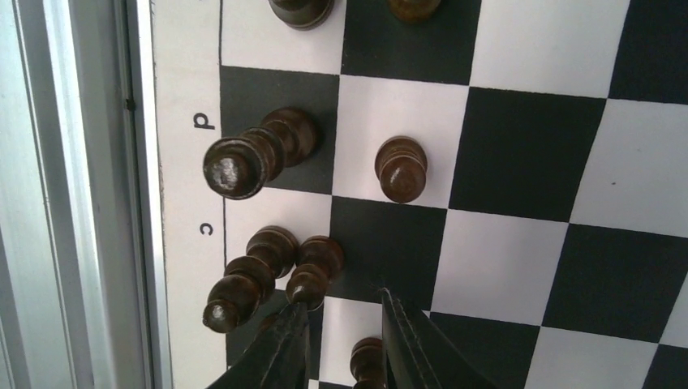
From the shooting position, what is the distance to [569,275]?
0.110 meters

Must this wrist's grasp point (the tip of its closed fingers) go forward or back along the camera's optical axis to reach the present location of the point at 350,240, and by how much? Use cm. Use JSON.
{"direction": "forward", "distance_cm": 2.1}

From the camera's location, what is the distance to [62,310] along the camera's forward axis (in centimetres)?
13.7

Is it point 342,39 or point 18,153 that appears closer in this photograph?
point 342,39

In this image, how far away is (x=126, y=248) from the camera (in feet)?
0.457

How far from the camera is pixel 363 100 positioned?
0.339 feet

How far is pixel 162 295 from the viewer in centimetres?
14.8

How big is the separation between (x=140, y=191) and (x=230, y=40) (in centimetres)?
7.5

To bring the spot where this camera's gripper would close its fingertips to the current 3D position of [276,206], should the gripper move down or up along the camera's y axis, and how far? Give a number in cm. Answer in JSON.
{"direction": "up", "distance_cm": 3.1}

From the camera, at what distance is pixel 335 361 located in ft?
0.426

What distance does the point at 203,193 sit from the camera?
0.387 feet

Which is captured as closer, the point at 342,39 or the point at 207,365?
the point at 342,39

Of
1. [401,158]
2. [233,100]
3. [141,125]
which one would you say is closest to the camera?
[401,158]

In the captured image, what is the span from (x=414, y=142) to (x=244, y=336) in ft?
0.313

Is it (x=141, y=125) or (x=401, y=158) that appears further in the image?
(x=141, y=125)

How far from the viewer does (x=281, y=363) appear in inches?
2.51

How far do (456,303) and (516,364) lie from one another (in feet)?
0.105

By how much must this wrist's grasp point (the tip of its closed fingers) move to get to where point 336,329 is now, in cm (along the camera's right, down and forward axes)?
(-0.5, 1.4, 3.1)

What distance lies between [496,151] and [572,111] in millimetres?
23

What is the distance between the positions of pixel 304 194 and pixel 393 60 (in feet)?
0.160

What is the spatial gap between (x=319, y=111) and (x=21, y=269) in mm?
133

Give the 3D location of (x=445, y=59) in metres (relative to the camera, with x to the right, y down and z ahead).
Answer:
(0.028, -0.039, 0.098)

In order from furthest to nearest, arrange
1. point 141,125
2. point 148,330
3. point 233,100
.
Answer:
point 148,330
point 141,125
point 233,100

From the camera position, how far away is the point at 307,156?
0.341ft

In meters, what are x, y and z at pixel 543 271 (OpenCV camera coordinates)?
(0.064, 0.024, 0.111)

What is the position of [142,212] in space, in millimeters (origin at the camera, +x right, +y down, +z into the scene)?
(-83, 6, 142)

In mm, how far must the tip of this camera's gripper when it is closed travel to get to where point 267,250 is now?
33
